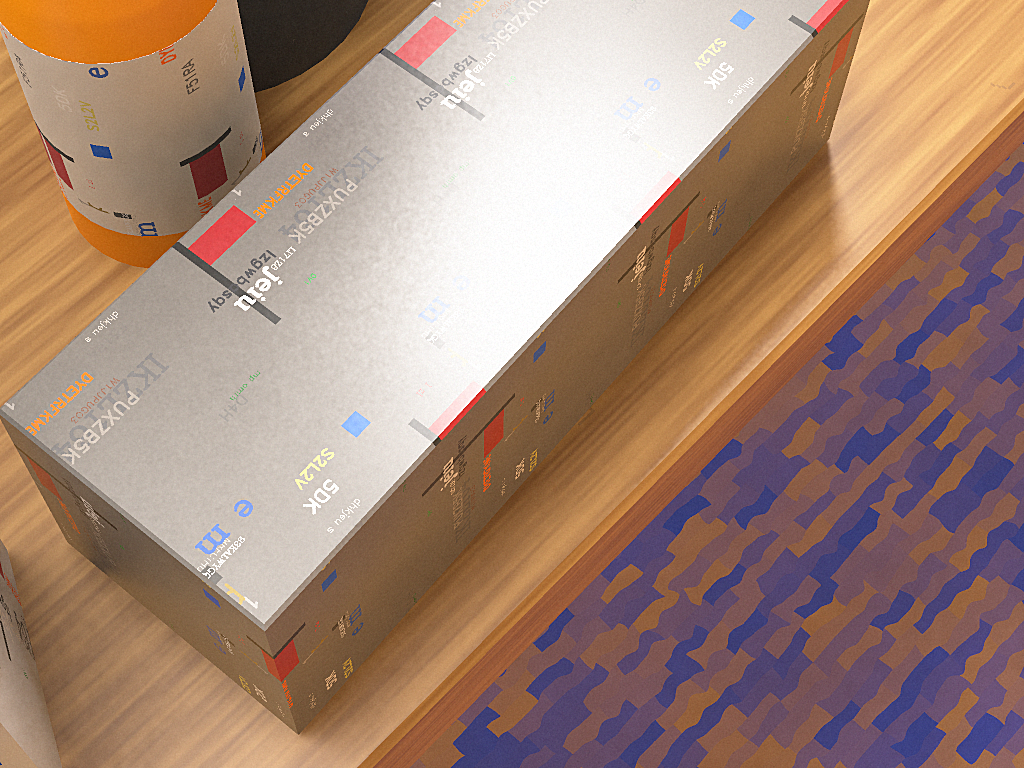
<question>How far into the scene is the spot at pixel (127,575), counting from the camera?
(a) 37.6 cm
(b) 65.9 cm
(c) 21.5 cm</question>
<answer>(a) 37.6 cm</answer>
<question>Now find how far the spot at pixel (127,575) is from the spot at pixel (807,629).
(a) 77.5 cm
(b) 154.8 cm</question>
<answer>(a) 77.5 cm</answer>
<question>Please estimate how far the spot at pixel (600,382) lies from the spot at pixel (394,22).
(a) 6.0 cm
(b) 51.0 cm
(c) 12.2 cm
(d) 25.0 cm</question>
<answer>(c) 12.2 cm</answer>
